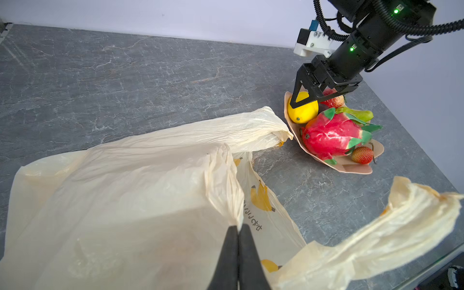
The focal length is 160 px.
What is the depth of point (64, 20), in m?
0.438
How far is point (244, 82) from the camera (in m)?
0.489
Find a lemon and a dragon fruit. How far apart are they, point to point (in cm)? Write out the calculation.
Lemon: pixel (302, 114), depth ≈ 36.8 cm
Dragon fruit: pixel (332, 133), depth ≈ 32.9 cm
Offset across the image ≈ 6.2 cm
Depth offset = 36.8 - 32.9 = 3.9 cm
Straight-line distance = sqrt(offset across the image^2 + depth offset^2) = sqrt(6.2^2 + 3.9^2) = 7.3 cm
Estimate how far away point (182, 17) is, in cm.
50.6
